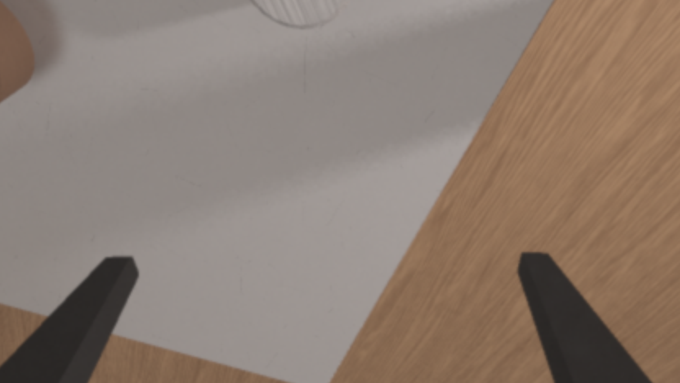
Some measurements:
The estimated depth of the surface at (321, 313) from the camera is 66 centimeters.
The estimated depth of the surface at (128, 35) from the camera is 45 centimeters.
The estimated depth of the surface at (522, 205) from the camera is 145 centimeters.
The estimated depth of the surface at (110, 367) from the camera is 227 centimeters.
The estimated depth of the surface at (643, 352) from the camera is 178 centimeters.
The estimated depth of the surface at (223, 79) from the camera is 47 centimeters.
